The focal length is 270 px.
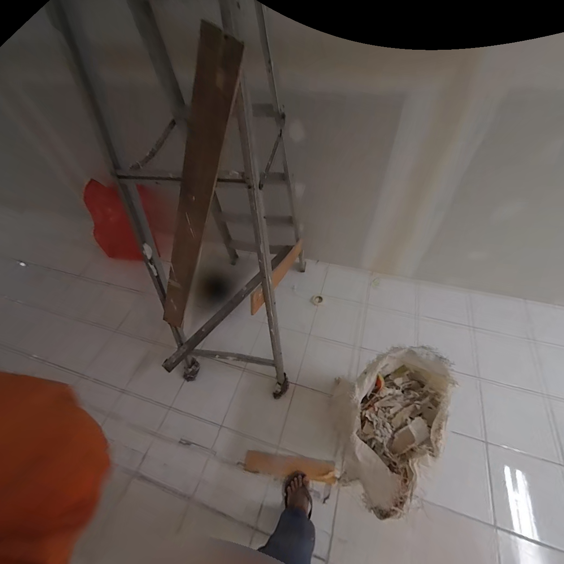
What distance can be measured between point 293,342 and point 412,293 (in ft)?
2.97

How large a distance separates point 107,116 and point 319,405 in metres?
1.42

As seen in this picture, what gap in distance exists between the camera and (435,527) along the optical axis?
1107 millimetres

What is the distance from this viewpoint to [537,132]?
127.1 centimetres

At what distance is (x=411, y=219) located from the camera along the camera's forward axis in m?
1.56

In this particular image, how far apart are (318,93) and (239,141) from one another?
3.382ft

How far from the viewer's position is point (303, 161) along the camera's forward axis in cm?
155.7

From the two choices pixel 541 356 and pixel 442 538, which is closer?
pixel 442 538

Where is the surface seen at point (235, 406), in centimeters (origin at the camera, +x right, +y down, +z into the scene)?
(-25.1, 67.4, 143.6)

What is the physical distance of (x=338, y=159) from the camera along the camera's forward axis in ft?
5.19

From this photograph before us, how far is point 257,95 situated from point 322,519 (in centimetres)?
159.2

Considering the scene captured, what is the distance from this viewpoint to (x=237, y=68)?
504mm

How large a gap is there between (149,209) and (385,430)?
3.479 ft

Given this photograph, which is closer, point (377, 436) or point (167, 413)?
point (377, 436)

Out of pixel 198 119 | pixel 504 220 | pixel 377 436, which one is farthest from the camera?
pixel 504 220

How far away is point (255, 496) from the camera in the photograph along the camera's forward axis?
46.32 inches

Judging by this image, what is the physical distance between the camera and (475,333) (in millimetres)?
1577

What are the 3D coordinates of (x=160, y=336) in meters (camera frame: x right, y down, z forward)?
(-0.756, 0.339, 1.652)

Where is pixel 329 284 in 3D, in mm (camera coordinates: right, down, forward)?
(337, 21, 1874)

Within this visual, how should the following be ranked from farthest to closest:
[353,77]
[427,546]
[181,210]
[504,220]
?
[504,220], [353,77], [427,546], [181,210]

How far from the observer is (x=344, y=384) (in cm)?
139.9

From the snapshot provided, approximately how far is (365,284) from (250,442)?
1197 millimetres

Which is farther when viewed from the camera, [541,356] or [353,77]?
[541,356]
